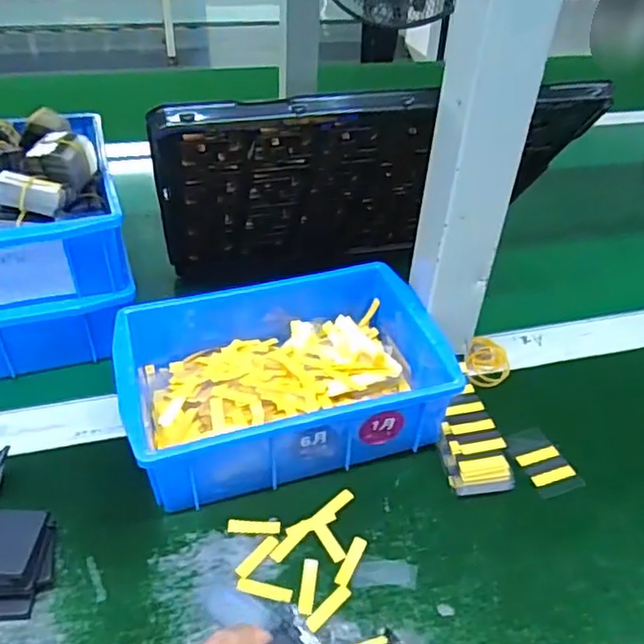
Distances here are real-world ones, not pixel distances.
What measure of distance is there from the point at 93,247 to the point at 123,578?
207 millimetres

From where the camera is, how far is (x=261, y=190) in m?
0.44

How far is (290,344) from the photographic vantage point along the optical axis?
455 mm

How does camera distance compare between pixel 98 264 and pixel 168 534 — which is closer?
pixel 168 534

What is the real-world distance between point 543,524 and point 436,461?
2.87 inches

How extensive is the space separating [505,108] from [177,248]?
0.30m

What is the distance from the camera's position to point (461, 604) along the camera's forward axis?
1.071 feet

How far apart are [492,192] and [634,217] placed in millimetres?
1849

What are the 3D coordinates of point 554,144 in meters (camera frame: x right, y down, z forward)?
(0.172, -0.131, 0.449)

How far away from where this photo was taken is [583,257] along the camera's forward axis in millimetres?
2253

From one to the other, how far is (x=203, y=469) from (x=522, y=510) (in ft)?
0.64

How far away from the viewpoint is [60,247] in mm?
398

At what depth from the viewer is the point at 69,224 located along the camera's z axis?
39.5 cm

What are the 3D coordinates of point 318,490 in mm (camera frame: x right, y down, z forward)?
(-2, 104, 376)

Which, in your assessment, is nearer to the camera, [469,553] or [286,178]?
[469,553]

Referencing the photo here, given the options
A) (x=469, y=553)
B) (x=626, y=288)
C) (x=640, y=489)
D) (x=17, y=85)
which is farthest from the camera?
(x=626, y=288)

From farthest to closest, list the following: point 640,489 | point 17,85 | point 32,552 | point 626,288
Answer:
point 626,288 > point 17,85 > point 640,489 > point 32,552

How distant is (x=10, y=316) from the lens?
41.1 cm

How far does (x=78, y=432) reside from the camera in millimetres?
405

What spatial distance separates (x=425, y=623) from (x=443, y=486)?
87mm

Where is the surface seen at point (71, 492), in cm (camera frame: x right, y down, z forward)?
(-15.3, 10.4, 37.2)

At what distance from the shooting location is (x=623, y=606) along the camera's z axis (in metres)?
0.33

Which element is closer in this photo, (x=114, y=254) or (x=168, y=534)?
(x=168, y=534)
